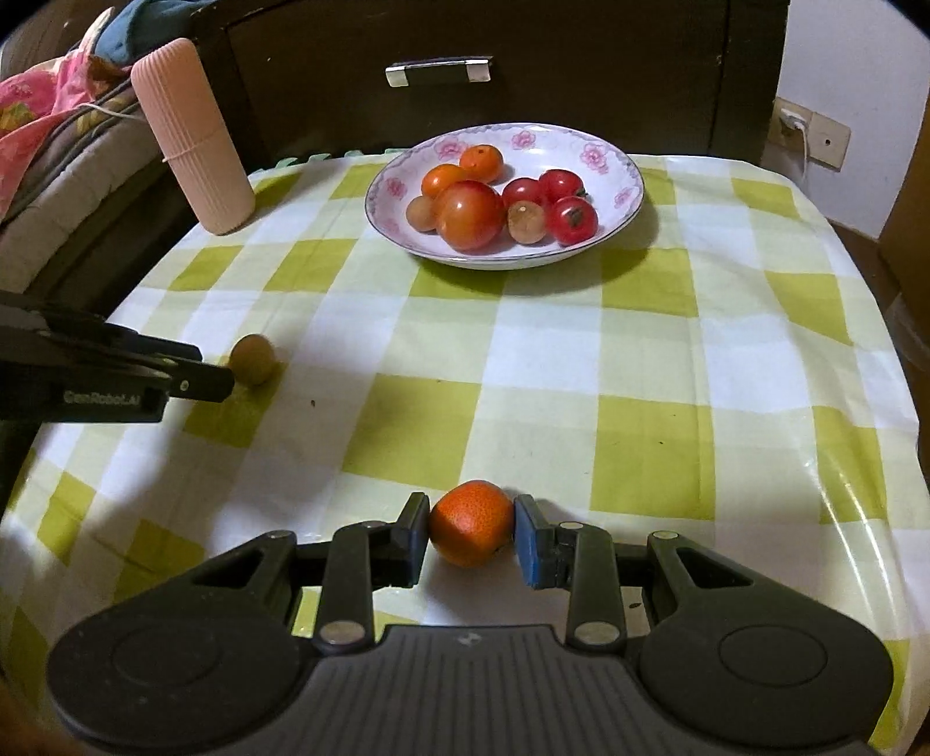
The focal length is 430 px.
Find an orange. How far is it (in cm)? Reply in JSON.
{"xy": [472, 521], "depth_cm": 13.2}
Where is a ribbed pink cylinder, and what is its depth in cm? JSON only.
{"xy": [201, 145], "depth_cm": 25.5}
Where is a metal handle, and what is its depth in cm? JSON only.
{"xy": [437, 69], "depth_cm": 27.7}
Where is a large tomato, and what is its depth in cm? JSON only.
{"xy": [469, 211], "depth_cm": 23.2}
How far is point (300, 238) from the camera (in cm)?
30.8
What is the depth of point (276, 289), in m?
0.28
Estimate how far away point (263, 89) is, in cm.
32.8
